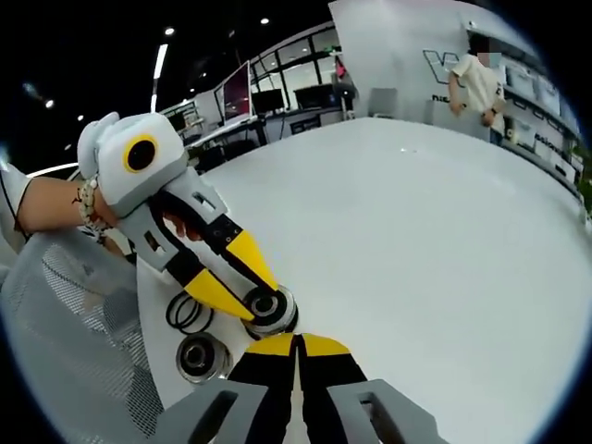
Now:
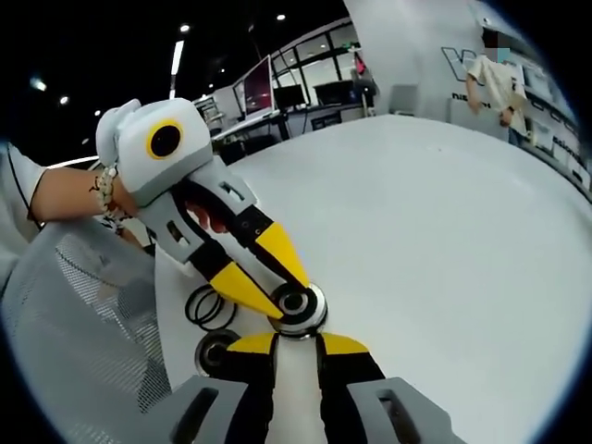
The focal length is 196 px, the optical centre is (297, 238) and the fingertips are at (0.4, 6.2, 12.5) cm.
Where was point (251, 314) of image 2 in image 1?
[226, 318]
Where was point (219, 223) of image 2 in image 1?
[194, 232]
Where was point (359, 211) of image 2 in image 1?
[331, 215]
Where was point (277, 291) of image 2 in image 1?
[249, 295]
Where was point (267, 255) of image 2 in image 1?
[238, 262]
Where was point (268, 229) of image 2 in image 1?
[238, 237]
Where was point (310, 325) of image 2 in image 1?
[280, 325]
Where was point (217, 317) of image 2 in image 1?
[196, 321]
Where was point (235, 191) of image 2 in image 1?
[207, 201]
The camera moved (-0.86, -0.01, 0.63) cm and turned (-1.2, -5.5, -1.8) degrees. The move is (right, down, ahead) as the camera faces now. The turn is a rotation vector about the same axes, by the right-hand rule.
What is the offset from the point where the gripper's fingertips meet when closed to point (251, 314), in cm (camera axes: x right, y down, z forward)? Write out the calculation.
In image 1: (226, 318)
Lens distortion: too large to triangulate
Estimated depth ≈ 14.8 cm
Right of the camera ≈ -3.8 cm
Down from the camera ≈ 6.3 cm
Offset = (right, down, depth) - fingertips = (-3.8, 6.3, 14.8) - (0.4, 6.2, 12.5) = (-4.2, 0.1, 2.3) cm
Between the fingers? no
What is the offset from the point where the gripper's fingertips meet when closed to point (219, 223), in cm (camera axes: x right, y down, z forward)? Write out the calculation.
In image 1: (194, 232)
Lens distortion: small
Corrected for the turn = (194, 232) rotated by (1.2, 5.5, 1.8) degrees = (217, 225)
Disparity in x = 217 - 219 = -2 px, too small to triangulate
Estimated depth ≈ 15.4 cm
Right of the camera ≈ -6.5 cm
Down from the camera ≈ -1.2 cm
Offset = (right, down, depth) - fingertips = (-6.5, -1.2, 15.4) - (0.4, 6.2, 12.5) = (-6.9, -7.4, 2.9) cm
Between the fingers? no
